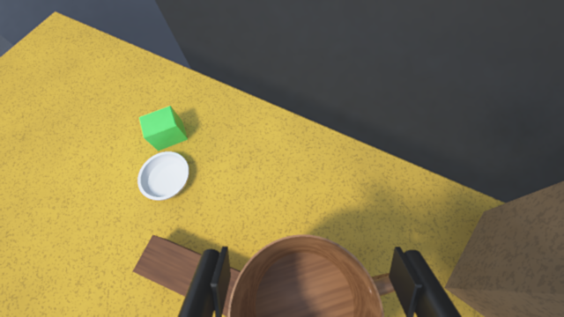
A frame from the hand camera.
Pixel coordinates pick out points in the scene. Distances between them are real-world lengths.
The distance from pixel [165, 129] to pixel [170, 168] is 4 centimeters.
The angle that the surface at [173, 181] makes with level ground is 0°.
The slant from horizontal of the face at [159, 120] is 0°.
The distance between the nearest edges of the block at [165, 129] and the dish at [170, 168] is 1 centimeter.
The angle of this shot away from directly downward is 24°.
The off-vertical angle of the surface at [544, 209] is 0°.
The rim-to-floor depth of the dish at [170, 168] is 1 centimeter.
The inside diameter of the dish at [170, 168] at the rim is 5 centimeters.
